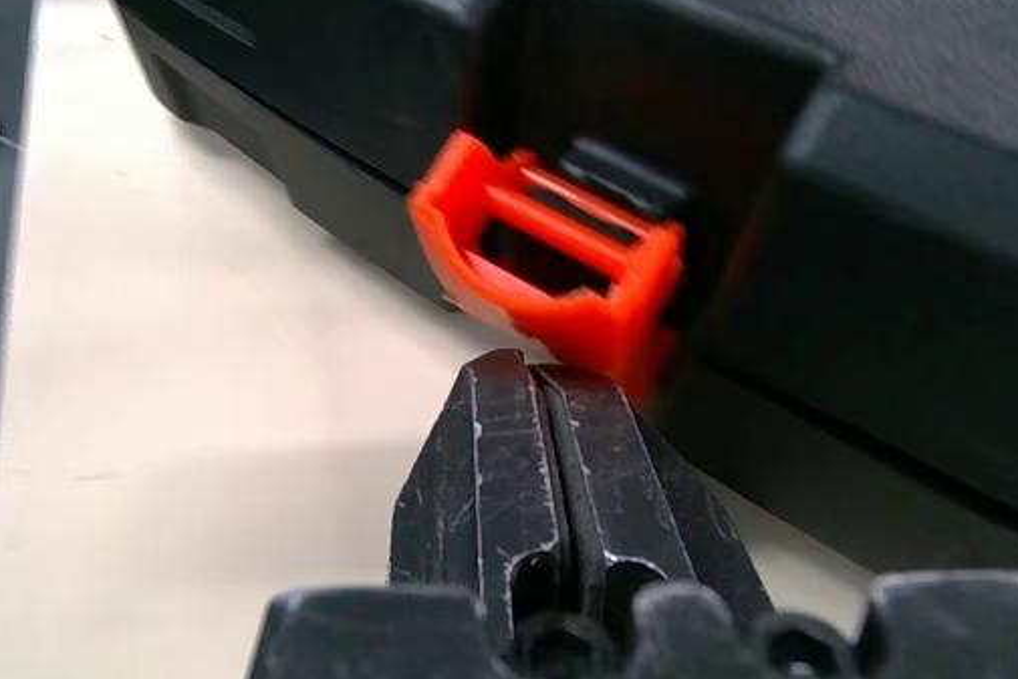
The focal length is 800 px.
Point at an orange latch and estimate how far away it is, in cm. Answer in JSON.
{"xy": [605, 331], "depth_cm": 8.4}
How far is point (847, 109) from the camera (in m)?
0.079
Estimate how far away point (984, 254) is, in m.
0.073
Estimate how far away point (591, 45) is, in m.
0.092
